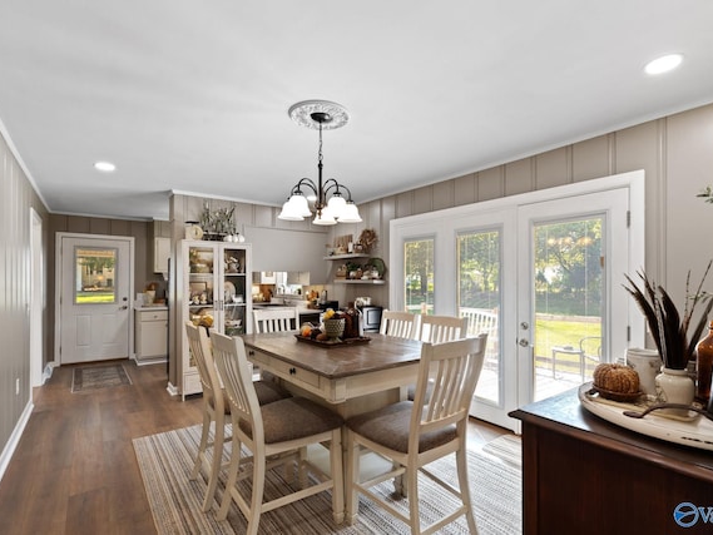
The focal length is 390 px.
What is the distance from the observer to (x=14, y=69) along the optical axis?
188 cm

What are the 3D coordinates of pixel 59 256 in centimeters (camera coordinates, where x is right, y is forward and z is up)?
(-431, 568, 16)

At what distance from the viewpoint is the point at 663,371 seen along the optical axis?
1086mm

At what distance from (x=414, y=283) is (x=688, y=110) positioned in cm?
263

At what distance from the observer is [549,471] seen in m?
1.09

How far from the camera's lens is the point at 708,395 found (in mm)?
1057

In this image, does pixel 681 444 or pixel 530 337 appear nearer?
pixel 681 444

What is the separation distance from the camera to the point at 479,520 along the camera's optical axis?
2072mm

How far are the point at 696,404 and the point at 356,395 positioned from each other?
4.19ft

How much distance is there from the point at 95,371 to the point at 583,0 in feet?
21.4

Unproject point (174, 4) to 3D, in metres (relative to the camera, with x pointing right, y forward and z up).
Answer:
(-0.67, 1.44, 0.97)

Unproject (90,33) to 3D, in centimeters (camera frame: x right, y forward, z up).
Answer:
(-109, 161, 97)

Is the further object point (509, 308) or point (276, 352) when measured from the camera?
point (509, 308)

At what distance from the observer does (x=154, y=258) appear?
6076 millimetres

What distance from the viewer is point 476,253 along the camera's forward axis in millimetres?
3556

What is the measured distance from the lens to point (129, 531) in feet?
6.60

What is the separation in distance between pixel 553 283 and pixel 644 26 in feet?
6.05

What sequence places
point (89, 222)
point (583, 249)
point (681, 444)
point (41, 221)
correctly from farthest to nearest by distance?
point (89, 222)
point (41, 221)
point (583, 249)
point (681, 444)

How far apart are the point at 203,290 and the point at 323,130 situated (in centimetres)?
256

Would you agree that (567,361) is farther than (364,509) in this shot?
Yes

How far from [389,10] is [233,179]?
111 inches

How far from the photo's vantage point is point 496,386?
11.2 feet

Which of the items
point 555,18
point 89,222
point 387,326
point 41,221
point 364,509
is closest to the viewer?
point 555,18
